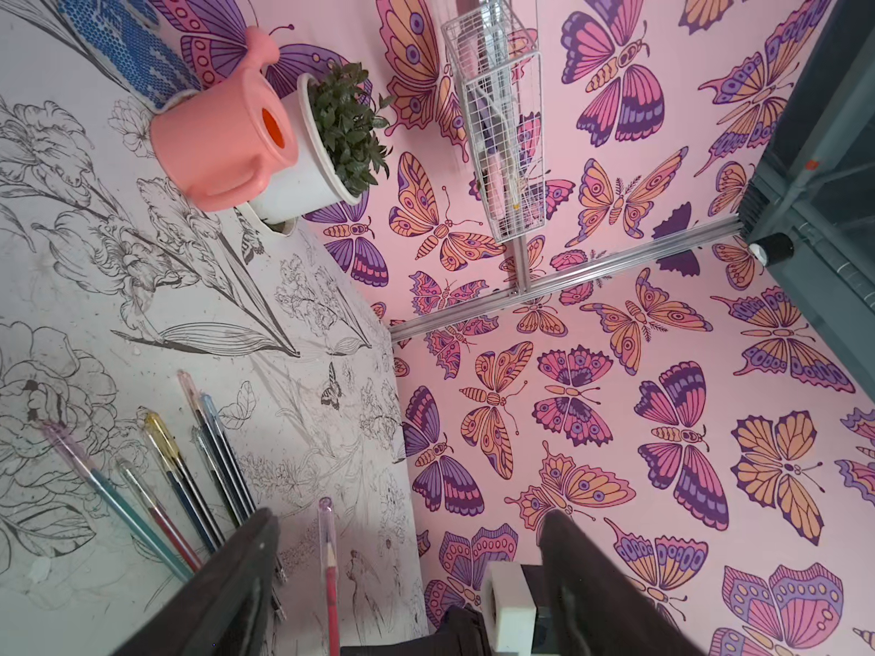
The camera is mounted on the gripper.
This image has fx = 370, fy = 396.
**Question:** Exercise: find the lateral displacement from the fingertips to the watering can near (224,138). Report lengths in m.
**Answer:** left 0.189 m

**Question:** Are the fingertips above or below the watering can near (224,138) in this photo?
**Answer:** below

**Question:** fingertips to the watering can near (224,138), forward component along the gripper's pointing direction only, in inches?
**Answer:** 13.7 in

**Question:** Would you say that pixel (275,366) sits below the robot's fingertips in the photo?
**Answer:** no

